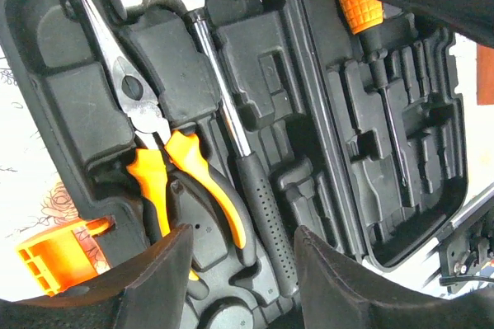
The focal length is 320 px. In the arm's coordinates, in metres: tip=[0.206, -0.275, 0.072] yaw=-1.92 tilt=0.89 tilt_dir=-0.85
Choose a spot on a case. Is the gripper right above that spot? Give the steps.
Case: pixel (309, 105)
Spot straight below the gripper: (207, 216)
Gap right in the image ≈ 0.065 m
Gap up in the image ≈ 0.065 m
Image right, in the arm's axes = (cos(yaw), sin(yaw)) = (cos(-1.92), sin(-1.92)) = (-0.342, -0.940)
Image up, in the arm's axes = (-sin(yaw), cos(yaw)) = (0.940, -0.342)
Move = gap right × image right + gap up × image up = 0.065 × (-0.342, -0.940) + 0.065 × (0.940, -0.342) = (0.039, -0.083) m
New position = tip + move = (0.206, -0.275) + (0.039, -0.083) = (0.245, -0.358) m
Distance to move = √(0.039² + (-0.083)²) = 0.092 m
Lined up (within 0.02 m)? 0.092 ≥ 0.02, so no
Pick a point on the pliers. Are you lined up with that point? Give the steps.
Pliers: pixel (135, 96)
Spot straight below the gripper: (207, 216)
Gap right in the image ≈ -0.036 m
Gap up in the image ≈ 0.064 m
Image right, in the arm's axes = (cos(yaw), sin(yaw)) = (cos(-1.92), sin(-1.92)) = (-0.342, -0.940)
Image up, in the arm's axes = (-sin(yaw), cos(yaw)) = (0.940, -0.342)
Move = gap right × image right + gap up × image up = -0.036 × (-0.342, -0.940) + 0.064 × (0.940, -0.342) = (0.072, 0.012) m
New position = tip + move = (0.206, -0.275) + (0.072, 0.012) = (0.278, -0.263) m
Distance to move = √(0.072² + 0.012²) = 0.073 m
Lined up (within 0.02 m)? 0.073 ≥ 0.02, so no
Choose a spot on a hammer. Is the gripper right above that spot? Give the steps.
Hammer: pixel (129, 2)
Spot straight below the gripper: (207, 216)
Gap right in the image ≈ -0.038 m
Gap up in the image ≈ 0.107 m
Image right, in the arm's axes = (cos(yaw), sin(yaw)) = (cos(-1.92), sin(-1.92)) = (-0.342, -0.940)
Image up, in the arm's axes = (-sin(yaw), cos(yaw)) = (0.940, -0.342)
Move = gap right × image right + gap up × image up = -0.038 × (-0.342, -0.940) + 0.107 × (0.940, -0.342) = (0.114, -0.001) m
New position = tip + move = (0.206, -0.275) + (0.114, -0.001) = (0.320, -0.276) m
Distance to move = √(0.114² + (-0.001)²) = 0.114 m
Lined up (within 0.02 m)? 0.114 ≥ 0.02, so no
